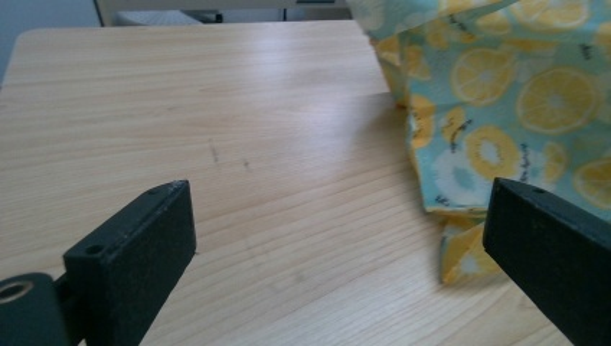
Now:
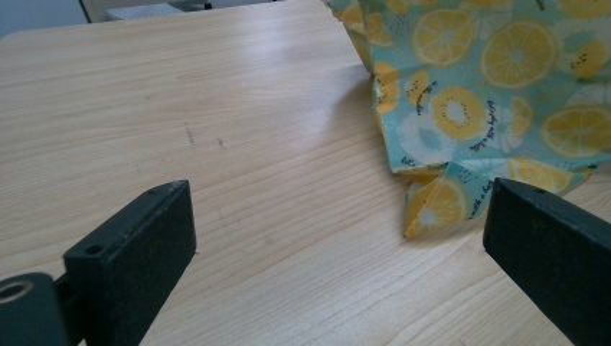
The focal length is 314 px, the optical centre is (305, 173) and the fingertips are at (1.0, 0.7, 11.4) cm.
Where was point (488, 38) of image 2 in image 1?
[526, 81]
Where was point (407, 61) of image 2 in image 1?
[444, 97]
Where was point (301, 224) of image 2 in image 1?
[333, 260]
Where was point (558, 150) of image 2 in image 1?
[591, 199]
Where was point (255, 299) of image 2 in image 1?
[287, 344]
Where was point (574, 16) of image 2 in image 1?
out of view
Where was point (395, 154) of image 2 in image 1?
[429, 192]
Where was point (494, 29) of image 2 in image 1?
[534, 73]
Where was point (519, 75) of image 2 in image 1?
[555, 121]
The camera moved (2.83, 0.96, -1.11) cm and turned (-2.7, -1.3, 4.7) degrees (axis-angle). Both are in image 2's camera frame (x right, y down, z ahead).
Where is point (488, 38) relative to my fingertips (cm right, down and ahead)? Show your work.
In image 1: (526, 81)
Lens distortion: small
With the camera's turn undone = (526, 81) rotated by (2.7, 1.3, -4.7) degrees = (531, 44)
Parallax in x = 531 - 488 = 43 px
Pixels from centre = 531 - 305 = 226 px
Depth = (focal length * move right - pixels from centre * move ahead) / parallax = (314 * 2.83 - 226 * (-1.11)) / 43 = (888.62 - (-250.86)) / 43 = 1139.48 / 43 = 26.5 cm
Right of the camera ~ 15.6 cm
Down from the camera ~ -11.5 cm
From the fingertips = (right, down, depth) - fingertips = (15.6, -11.5, 26.5) - (1.0, 0.7, 11.4) = (14.6, -12.2, 15.1) cm
Would the fingertips close on that exact spot? no
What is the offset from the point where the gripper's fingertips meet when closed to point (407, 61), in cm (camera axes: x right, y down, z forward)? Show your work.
In image 1: (444, 97)
Lens distortion: small
With the camera's turn undone = (444, 97) rotated by (2.7, 1.3, -4.7) degrees = (447, 69)
Parallax in x = 447 - 407 = 40 px
Pixels from centre = 447 - 305 = 142 px
Depth = (focal length * move right - pixels from centre * move ahead) / parallax = (314 * 2.83 - 142 * (-1.11)) / 40 = (888.62 - (-157.62)) / 40 = 1046.24 / 40 = 26.2 cm
Right of the camera = (x - centre x) * depth / focal length = (407 - 305) * 26.2 / 314 = 8.5 cm
Down from the camera = (y - centre y) * depth / focal length = (61 - 173) * 26.2 / 314 = -9.3 cm
From the fingertips = (right, down, depth) - fingertips = (8.5, -9.3, 26.2) - (1.0, 0.7, 11.4) = (7.5, -10.0, 14.8) cm
Would the fingertips close on that exact spot? no
